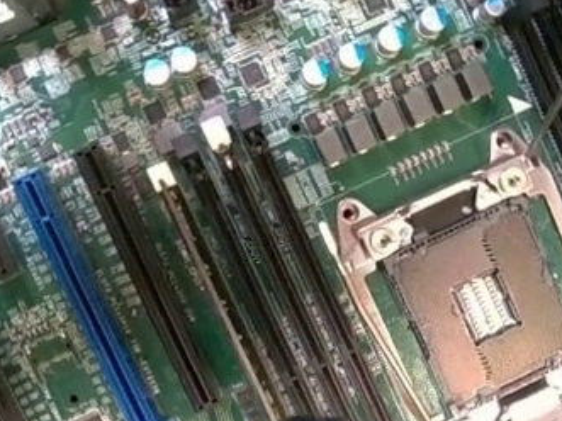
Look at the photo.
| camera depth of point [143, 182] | 21.4 centimeters. |
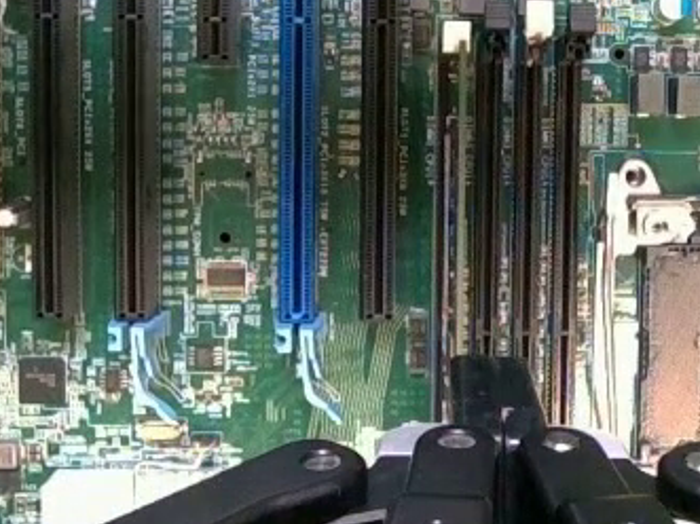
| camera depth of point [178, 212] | 21.9 centimeters. |
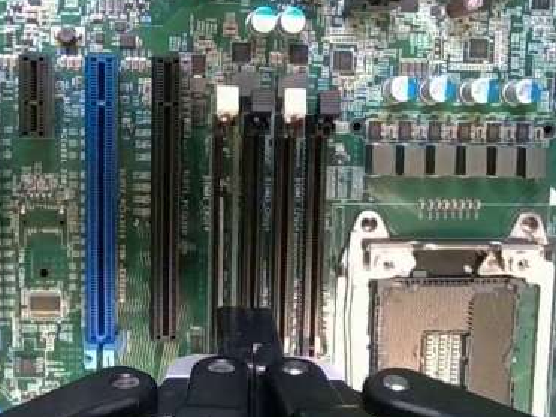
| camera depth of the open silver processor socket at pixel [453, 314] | 21.1 centimeters. |
